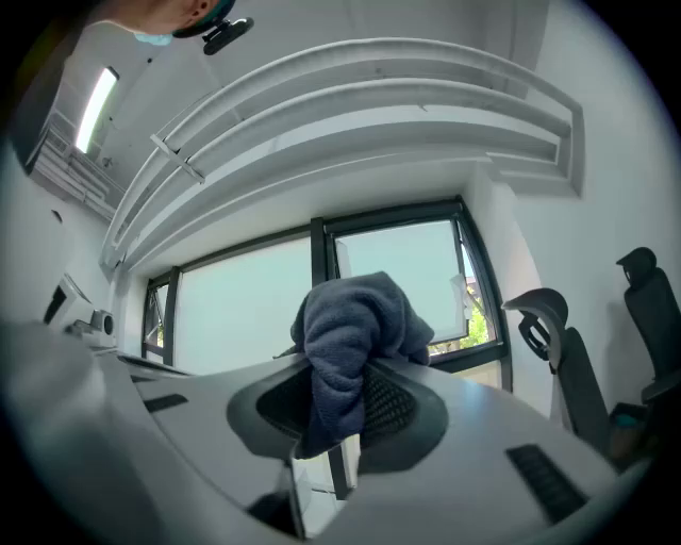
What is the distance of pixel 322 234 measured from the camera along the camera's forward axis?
0.914 m

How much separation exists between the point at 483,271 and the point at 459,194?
511mm

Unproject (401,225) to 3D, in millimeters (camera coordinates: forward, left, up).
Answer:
(918, -354, 284)

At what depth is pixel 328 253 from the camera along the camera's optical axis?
2.950ft

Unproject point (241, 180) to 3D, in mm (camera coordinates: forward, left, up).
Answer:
(772, 594, 536)

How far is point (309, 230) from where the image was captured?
1007 millimetres

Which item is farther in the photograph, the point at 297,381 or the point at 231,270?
the point at 231,270

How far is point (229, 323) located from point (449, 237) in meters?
1.727

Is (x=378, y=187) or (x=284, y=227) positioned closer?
(x=378, y=187)

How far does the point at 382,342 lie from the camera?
0.300ft

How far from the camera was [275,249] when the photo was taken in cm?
108.5

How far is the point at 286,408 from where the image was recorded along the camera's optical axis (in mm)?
66

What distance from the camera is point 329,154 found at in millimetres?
728

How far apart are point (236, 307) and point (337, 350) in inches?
51.96

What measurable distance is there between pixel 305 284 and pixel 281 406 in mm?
965

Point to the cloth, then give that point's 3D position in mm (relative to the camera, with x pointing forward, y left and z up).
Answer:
(352, 331), at (83, -5, -32)

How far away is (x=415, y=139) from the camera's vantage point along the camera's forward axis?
2.135 feet

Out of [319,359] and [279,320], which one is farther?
[279,320]
